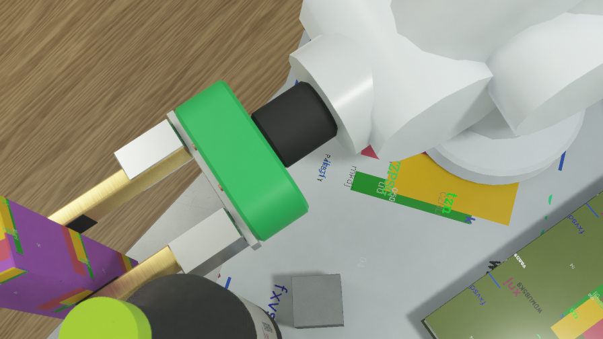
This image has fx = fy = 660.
What distance is the cube at pixel <317, 301> from the camera at in mm?
Roughly 498 mm.

Need the closer of point <431, 235> and point <194, 333> to the camera.
Point <194, 333>.

Point <568, 294> and point <173, 264>: which of them is farther from the lens?
Point <568, 294>.

Looking at this photo, is point <553, 54> farther from the camera than point <237, 125>?
Nope.

What's the z-distance of point <346, 297> from the camera in mm?
Roughly 535 mm.

